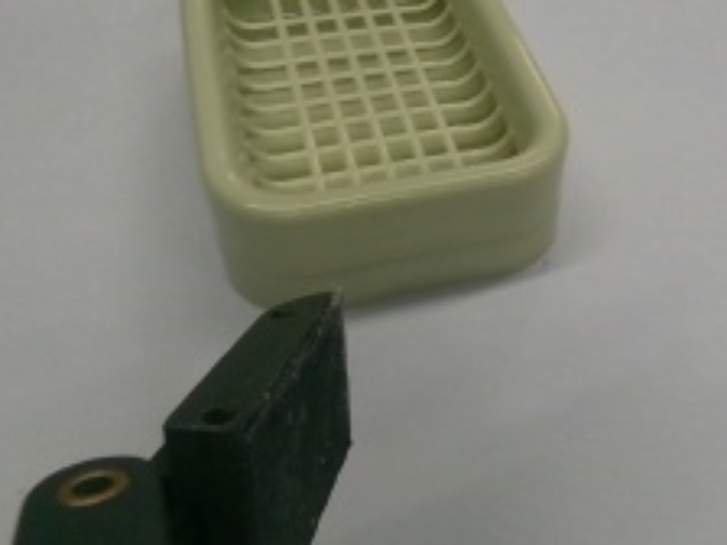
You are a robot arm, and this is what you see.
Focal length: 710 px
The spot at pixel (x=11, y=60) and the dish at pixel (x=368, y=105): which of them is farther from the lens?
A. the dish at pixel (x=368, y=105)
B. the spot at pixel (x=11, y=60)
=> B. the spot at pixel (x=11, y=60)
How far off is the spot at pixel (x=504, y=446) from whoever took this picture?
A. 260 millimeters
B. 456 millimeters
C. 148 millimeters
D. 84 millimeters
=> C. 148 millimeters
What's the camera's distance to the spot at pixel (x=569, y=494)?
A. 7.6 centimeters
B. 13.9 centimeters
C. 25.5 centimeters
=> B. 13.9 centimeters
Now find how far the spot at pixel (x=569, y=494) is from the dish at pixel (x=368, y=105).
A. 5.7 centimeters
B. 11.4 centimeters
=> B. 11.4 centimeters
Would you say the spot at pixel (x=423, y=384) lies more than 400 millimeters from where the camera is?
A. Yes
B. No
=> B. No
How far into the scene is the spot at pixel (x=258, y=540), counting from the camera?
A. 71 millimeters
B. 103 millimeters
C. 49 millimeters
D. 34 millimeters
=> A. 71 millimeters
